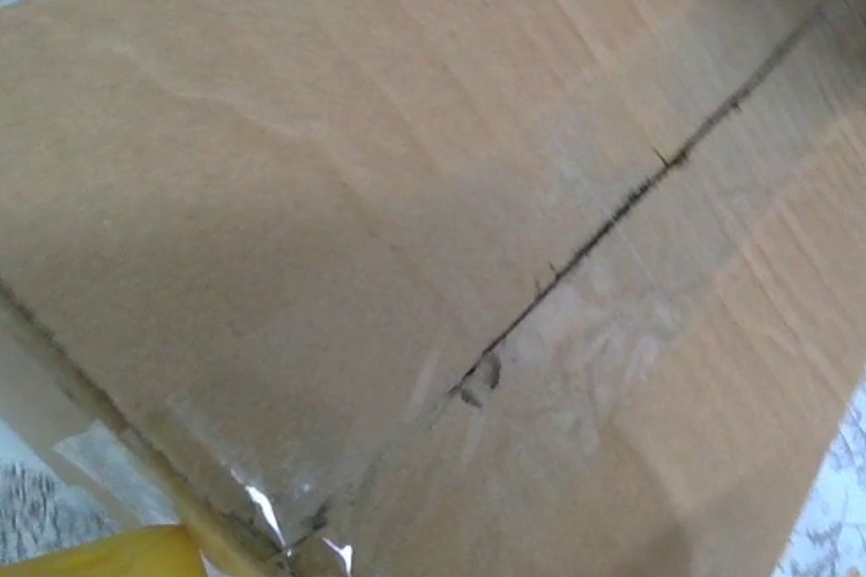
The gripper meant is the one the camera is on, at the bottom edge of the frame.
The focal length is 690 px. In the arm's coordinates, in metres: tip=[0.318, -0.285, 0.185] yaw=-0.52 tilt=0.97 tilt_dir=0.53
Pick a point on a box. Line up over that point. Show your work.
Box: pixel (462, 223)
Spot straight below the gripper: (542, 550)
Gap right in the picture ≈ -0.014 m
Gap up in the picture ≈ 0.046 m
Picture right, in the arm's axes = (cos(yaw), sin(yaw)) = (cos(-0.52), sin(-0.52)) = (0.868, -0.497)
Picture up, in the arm's axes = (-sin(yaw), cos(yaw)) = (0.497, 0.868)
Move = gap right × picture right + gap up × picture up = -0.014 × (0.868, -0.497) + 0.046 × (0.497, 0.868) = (0.011, 0.047) m
Goal = tip + move = (0.318, -0.285) + (0.011, 0.047) = (0.329, -0.238) m
Distance to move = √(0.011² + 0.047²) = 0.048 m
Already lined up (within 0.02 m)? 0.048 ≥ 0.02, so no
